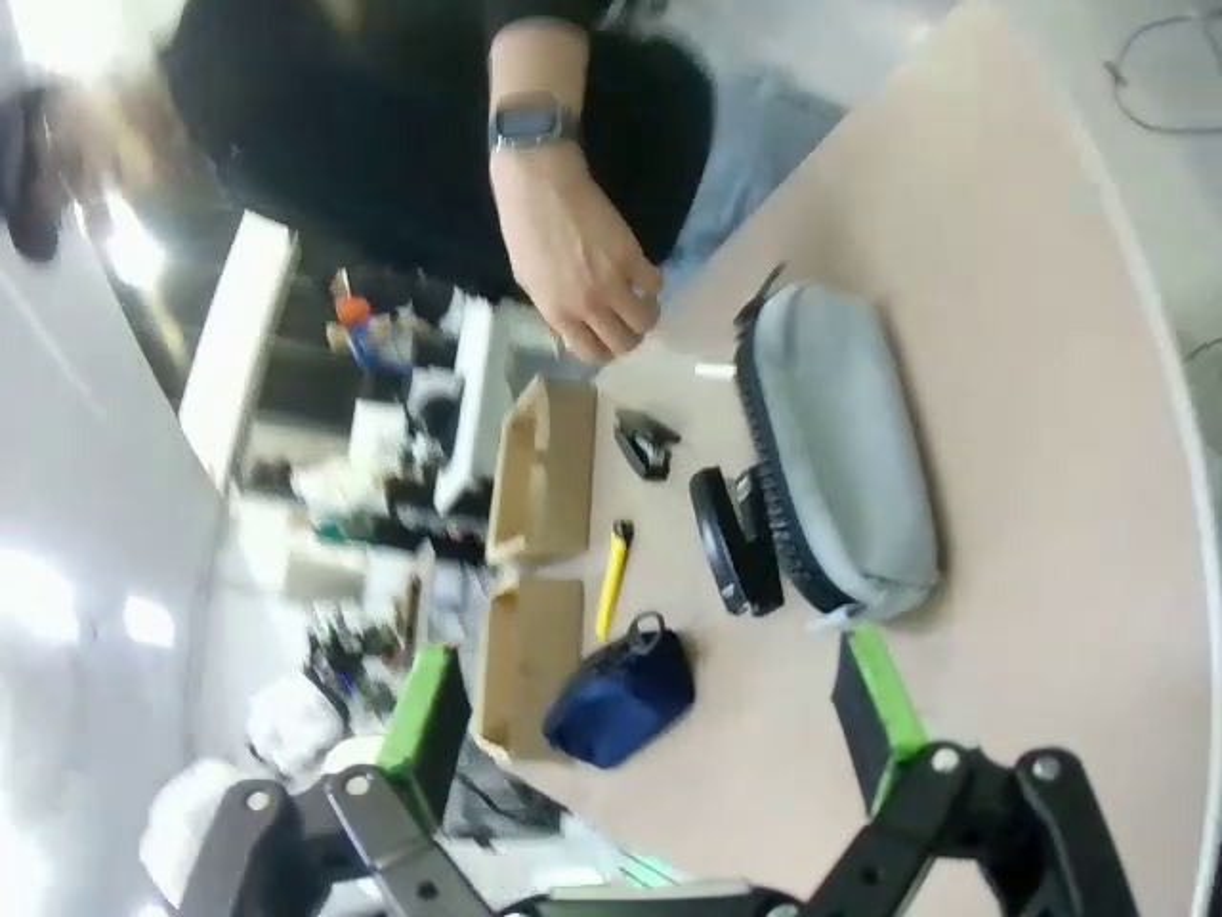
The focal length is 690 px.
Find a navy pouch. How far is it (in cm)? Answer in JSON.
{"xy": [631, 688], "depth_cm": 55.9}
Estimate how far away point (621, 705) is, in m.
0.576
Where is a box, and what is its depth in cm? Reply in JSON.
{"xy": [545, 463], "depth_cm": 88.9}
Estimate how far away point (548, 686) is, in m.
0.817
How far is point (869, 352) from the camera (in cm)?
39.4
